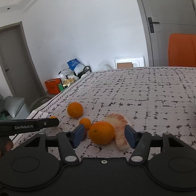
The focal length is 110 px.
In the depth comparison of the surface at [168, 118] and the surface at [170, 55], the closer one is the surface at [168, 118].
From the lens, the surface at [89, 39] is about 1702 mm away.
Of the surface at [181, 132] and the surface at [112, 114], the one with the larger depth is the surface at [112, 114].
distance from the surface at [112, 114] to the surface at [168, 118] is roughly 116 mm
The depth of the surface at [76, 71] is 1851 mm.
Going straight from the surface at [89, 39] to the surface at [120, 65] covers 673 mm.
The surface at [120, 65] appears at a camera distance of 1688 mm.
